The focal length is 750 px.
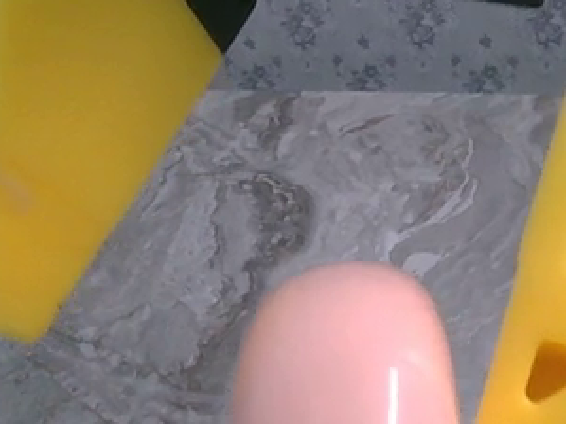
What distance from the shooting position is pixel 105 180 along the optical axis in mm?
108

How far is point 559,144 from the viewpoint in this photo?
62 millimetres

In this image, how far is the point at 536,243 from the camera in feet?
0.207

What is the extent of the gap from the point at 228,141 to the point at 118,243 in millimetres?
145

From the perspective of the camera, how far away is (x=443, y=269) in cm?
48.4

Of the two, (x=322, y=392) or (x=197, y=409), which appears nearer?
(x=322, y=392)

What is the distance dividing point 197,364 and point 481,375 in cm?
17.1

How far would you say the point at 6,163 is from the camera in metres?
0.089

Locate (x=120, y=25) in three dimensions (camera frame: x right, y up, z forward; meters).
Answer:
(-0.022, 0.025, 0.106)

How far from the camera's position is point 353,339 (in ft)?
0.202

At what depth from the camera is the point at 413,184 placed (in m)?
0.564

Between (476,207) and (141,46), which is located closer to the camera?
(141,46)

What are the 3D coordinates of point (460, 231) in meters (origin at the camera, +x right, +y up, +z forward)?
(0.124, -0.014, 0.512)

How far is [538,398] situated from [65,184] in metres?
0.065

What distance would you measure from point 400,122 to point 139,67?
0.541 metres

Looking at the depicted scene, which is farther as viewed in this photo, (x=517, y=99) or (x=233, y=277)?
(x=517, y=99)

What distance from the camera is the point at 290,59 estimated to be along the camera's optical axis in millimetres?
771

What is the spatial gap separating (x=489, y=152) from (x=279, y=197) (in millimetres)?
168

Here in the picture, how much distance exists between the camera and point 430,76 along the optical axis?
2.416ft

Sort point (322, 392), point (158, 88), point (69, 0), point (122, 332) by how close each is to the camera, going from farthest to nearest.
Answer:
1. point (122, 332)
2. point (158, 88)
3. point (69, 0)
4. point (322, 392)

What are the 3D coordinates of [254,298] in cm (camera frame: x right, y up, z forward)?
(-1.8, -5.7, 49.2)

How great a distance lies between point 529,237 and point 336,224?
0.477 metres

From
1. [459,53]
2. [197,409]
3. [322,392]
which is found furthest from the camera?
[459,53]
